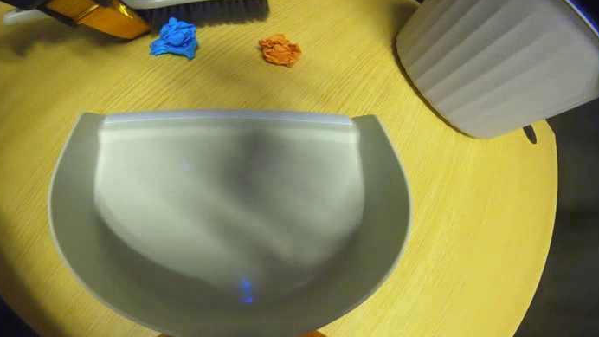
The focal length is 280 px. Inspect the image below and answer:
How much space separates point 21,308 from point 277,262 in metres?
0.22

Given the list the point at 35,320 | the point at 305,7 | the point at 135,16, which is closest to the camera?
the point at 35,320

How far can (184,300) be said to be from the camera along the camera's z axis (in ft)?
0.40

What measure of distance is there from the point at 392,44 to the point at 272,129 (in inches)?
8.51

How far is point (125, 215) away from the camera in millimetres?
135

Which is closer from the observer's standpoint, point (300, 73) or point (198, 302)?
point (198, 302)

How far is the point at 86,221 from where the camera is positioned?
11.4 cm

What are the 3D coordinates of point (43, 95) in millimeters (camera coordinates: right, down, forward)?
(-228, -89, 167)

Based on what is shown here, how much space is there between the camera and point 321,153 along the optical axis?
0.586 feet

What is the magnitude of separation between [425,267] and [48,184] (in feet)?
1.03

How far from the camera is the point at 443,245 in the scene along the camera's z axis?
21.0cm

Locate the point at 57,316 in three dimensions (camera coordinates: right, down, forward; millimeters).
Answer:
(-173, 122, 116)

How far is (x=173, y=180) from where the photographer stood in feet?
0.49

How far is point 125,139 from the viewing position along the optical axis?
0.15 m

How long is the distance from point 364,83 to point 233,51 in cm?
12.2

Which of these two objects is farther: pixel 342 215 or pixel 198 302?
pixel 342 215

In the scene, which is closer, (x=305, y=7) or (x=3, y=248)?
(x=3, y=248)

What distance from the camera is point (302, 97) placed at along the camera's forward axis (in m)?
0.22

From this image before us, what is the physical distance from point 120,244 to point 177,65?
17.2cm

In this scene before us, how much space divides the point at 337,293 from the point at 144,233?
0.372 feet

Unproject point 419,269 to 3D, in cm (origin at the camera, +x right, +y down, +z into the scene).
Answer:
(10.2, 8.7, 19.7)

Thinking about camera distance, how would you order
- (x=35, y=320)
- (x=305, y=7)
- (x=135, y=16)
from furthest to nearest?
(x=305, y=7)
(x=135, y=16)
(x=35, y=320)

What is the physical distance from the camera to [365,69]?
252mm
